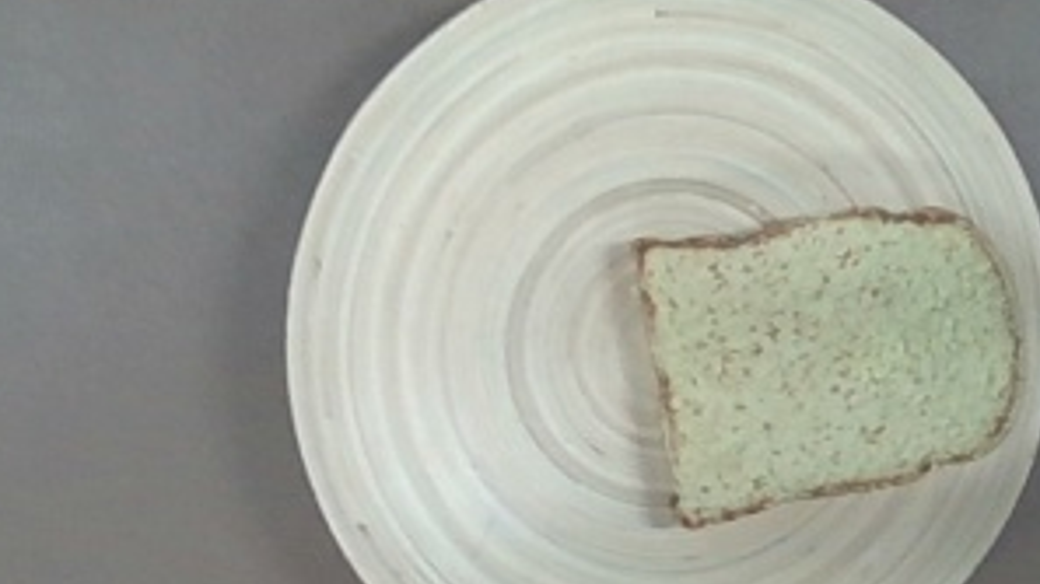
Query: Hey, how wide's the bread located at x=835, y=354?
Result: The breadth of the bread located at x=835, y=354 is about 14.0 centimeters.
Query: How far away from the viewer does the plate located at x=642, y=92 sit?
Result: The depth of the plate located at x=642, y=92 is 52.5 centimeters.
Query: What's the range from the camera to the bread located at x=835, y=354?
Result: Measured from the camera, the bread located at x=835, y=354 is 53.5 centimeters away.
